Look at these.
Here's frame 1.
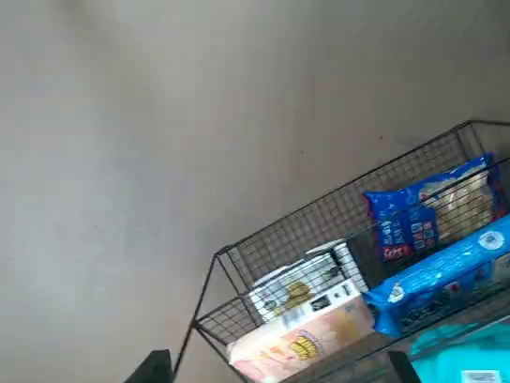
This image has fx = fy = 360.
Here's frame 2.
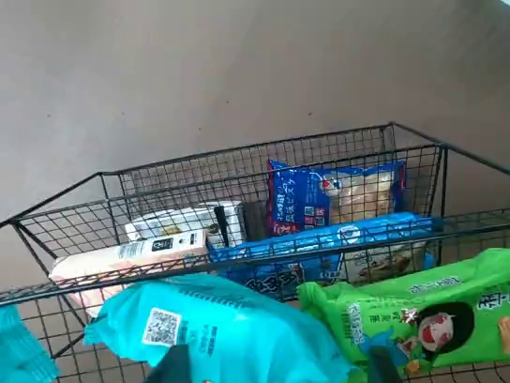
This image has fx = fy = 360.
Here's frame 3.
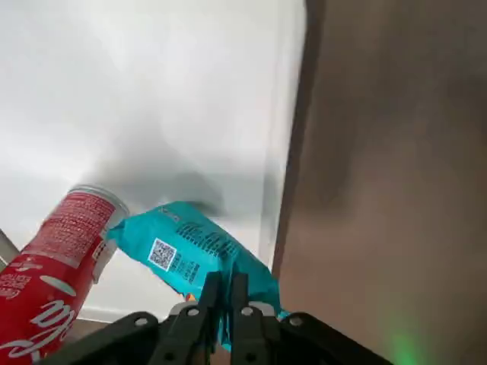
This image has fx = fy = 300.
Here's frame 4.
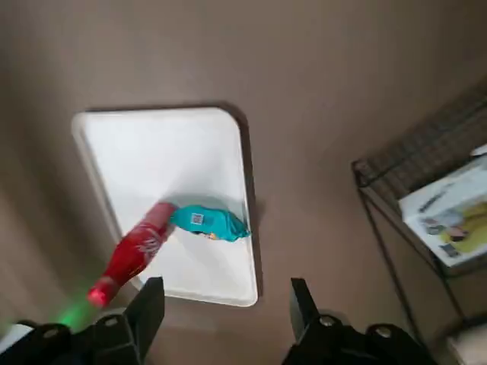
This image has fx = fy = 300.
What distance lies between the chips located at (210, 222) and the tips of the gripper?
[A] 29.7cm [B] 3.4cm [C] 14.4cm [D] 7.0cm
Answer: [A] 29.7cm
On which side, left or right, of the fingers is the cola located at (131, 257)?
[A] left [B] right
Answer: [A] left
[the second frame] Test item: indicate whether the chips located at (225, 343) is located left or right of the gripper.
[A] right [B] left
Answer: [B] left
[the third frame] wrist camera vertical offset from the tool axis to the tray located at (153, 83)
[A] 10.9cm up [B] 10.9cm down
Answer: [A] 10.9cm up
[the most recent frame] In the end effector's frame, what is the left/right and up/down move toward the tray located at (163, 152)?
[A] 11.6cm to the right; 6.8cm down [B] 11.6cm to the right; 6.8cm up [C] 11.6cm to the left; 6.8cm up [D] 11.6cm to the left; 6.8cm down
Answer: [C] 11.6cm to the left; 6.8cm up
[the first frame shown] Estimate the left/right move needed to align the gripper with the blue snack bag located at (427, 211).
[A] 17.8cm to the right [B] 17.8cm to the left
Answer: [A] 17.8cm to the right
